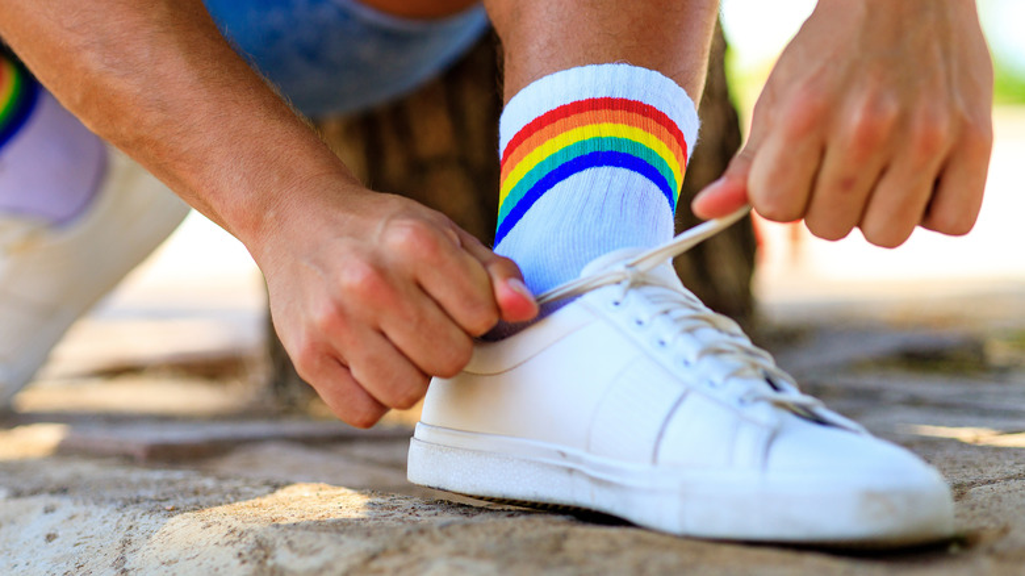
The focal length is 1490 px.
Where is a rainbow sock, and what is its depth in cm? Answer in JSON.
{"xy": [590, 167], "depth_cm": 80.2}
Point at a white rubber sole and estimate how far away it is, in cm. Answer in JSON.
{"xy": [685, 493], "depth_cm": 67.3}
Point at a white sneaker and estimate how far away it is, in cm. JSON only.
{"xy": [665, 424], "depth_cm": 69.1}
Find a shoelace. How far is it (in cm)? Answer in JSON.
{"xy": [698, 320], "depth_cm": 73.7}
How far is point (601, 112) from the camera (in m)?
0.804
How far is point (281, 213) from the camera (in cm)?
77.0
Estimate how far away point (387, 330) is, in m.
0.733
